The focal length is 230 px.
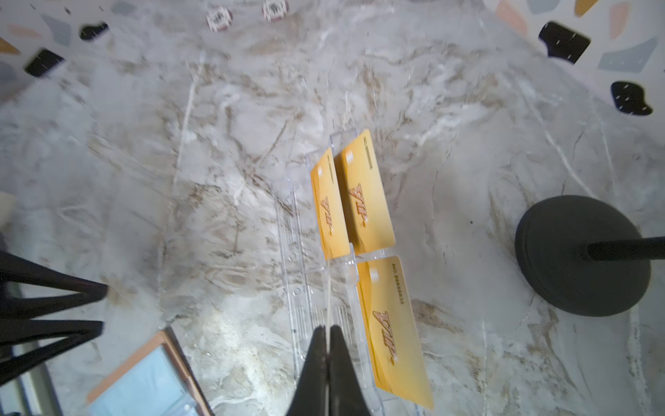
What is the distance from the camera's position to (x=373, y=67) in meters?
0.320

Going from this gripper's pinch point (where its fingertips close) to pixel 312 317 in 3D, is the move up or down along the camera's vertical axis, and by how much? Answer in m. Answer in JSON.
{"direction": "down", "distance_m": 0.064}

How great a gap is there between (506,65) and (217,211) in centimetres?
41.3

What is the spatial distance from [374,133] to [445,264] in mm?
168

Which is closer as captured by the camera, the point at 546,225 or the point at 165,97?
the point at 546,225

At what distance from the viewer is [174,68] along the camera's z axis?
35.1 centimetres

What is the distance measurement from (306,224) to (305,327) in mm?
106

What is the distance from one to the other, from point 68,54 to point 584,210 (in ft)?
2.443

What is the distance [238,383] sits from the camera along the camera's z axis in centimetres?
24.9

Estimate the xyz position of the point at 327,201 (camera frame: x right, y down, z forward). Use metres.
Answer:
(-0.001, -0.003, 0.208)

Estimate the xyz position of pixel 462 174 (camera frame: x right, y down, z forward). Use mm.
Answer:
(159, -35, 277)

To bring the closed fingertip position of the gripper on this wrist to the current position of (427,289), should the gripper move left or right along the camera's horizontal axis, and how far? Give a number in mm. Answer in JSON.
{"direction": "right", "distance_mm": 108}

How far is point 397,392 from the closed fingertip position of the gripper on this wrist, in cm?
10.5

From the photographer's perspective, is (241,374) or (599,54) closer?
(241,374)

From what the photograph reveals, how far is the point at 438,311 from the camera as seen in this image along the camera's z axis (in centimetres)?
24.7

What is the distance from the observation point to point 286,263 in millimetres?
272

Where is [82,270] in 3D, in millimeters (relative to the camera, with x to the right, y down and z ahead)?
(-312, 76, 295)

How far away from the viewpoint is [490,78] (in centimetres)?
30.1

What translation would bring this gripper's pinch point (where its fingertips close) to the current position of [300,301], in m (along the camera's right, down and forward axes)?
(-0.030, 0.049, 0.167)

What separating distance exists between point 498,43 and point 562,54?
7.8cm

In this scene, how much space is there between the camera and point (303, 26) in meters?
0.346

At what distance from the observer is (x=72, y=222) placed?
0.311 meters

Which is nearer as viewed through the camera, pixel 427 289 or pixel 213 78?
pixel 427 289

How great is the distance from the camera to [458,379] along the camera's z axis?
23.2cm

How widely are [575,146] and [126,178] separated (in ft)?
1.862
